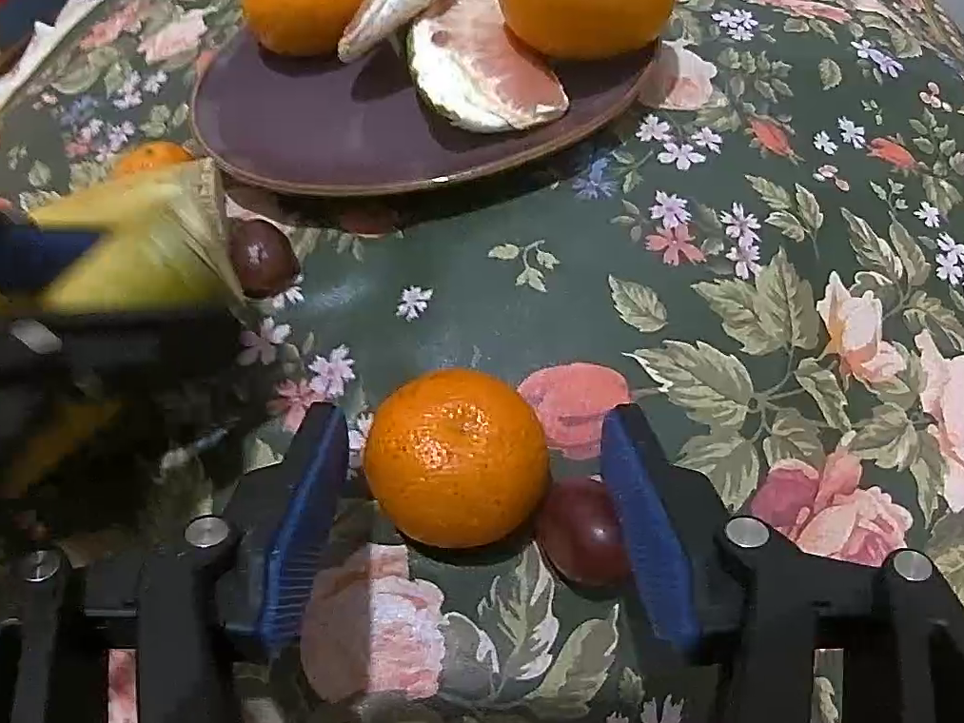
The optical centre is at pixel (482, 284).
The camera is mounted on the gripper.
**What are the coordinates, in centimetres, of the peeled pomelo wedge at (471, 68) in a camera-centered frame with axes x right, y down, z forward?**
(0.2, -7.3, 19.8)

